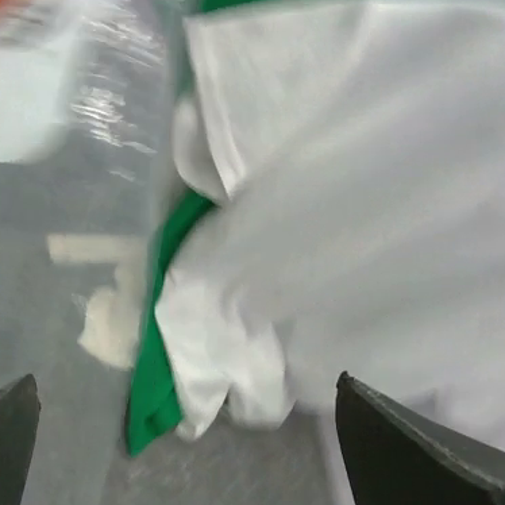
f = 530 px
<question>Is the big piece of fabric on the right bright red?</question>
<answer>No, it's white.</answer>
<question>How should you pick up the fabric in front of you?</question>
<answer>Pinch a raised fold or loose edge gently between the jaws, then lift slowly so it doesn't snag.</answer>
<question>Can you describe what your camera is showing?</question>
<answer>A blurry close view shows rumpled white fabric with green fabric along its edge, clear shiny plastic on the left, a grey surface below and dark gripper tips at the lower corners.</answer>
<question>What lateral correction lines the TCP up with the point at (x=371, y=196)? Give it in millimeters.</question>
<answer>Something like 151 mm to the right.</answer>
